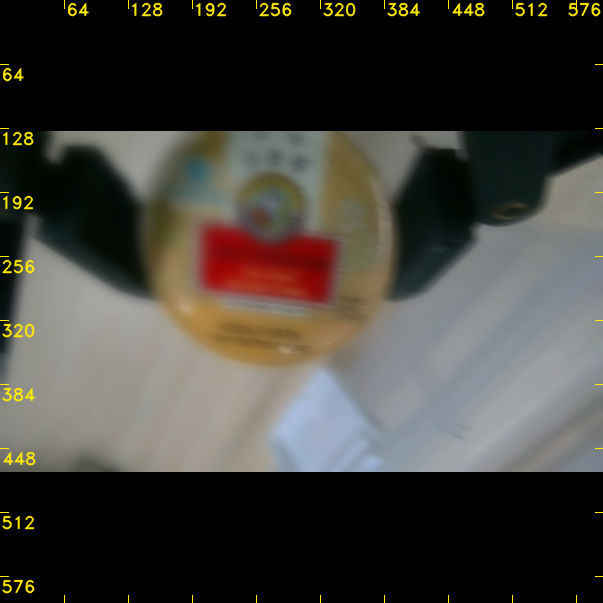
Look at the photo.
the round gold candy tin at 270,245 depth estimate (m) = 0.076
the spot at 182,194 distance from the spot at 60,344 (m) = 0.237
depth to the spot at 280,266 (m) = 0.078
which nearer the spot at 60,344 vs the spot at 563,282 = spot at 563,282
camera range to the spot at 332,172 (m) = 0.071
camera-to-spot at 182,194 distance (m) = 0.073
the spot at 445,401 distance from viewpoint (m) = 0.243
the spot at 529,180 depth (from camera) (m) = 0.054
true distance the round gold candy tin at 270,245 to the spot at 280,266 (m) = 0.006
